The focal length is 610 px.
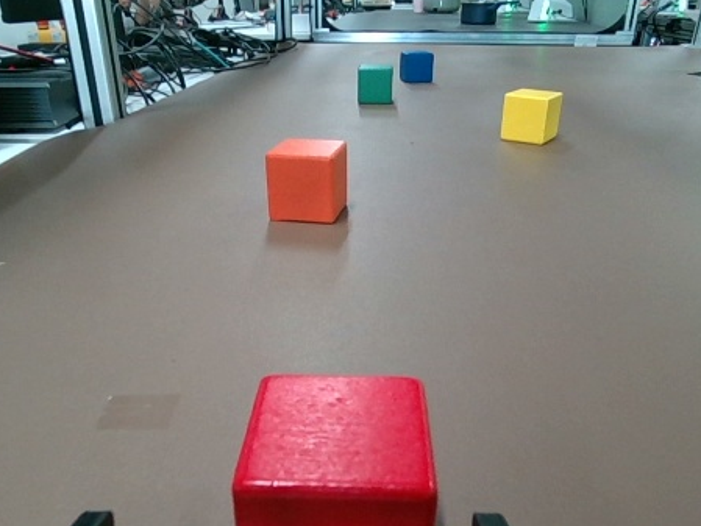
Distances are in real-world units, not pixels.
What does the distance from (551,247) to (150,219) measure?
28.6 cm

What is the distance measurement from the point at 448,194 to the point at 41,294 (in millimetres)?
316

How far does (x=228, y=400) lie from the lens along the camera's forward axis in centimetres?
24.8

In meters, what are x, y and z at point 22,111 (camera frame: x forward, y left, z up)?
(0.742, 0.405, 0.187)

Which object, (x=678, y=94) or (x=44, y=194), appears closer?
(x=44, y=194)

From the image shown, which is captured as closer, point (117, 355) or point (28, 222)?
point (117, 355)

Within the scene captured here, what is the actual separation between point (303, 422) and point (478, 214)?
12.99 inches

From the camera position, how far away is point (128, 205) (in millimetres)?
478

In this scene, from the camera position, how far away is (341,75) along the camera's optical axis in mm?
1199

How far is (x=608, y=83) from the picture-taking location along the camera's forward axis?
1.084 m

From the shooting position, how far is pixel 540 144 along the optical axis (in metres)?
0.665

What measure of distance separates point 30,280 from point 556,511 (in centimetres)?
31.2

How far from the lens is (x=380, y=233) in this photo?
1.387 feet

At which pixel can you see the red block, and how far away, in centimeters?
[336,497], 13.9 centimeters

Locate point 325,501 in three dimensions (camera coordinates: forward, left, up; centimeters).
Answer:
(13.9, 0.6, -5.6)

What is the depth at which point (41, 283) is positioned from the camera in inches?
13.76

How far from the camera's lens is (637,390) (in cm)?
25.6

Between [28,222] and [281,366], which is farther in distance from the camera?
[28,222]
